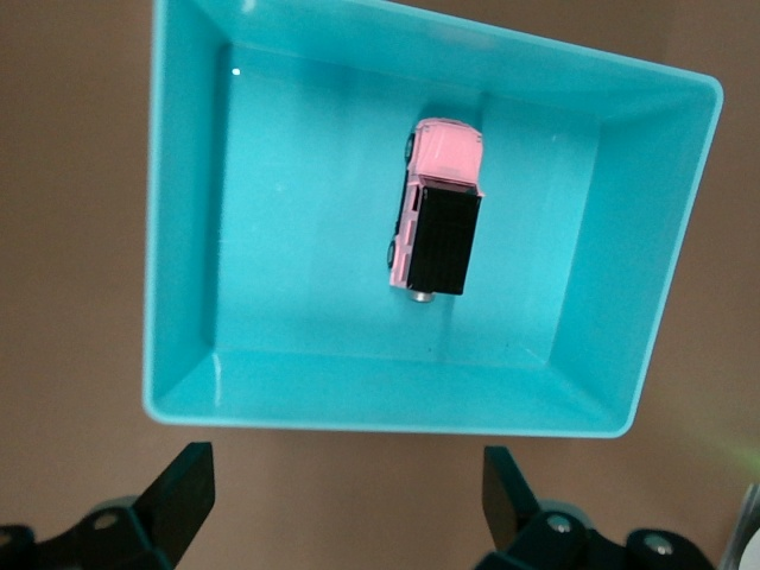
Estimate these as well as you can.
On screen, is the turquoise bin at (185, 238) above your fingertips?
yes
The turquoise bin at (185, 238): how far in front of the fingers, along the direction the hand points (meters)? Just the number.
0.136
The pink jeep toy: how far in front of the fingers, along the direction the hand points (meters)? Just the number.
0.168
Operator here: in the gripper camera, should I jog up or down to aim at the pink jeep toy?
up
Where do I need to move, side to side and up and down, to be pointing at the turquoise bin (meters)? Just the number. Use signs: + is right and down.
-0.112, -0.076
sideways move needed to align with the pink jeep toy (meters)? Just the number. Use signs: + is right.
0.051
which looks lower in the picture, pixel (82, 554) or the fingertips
pixel (82, 554)
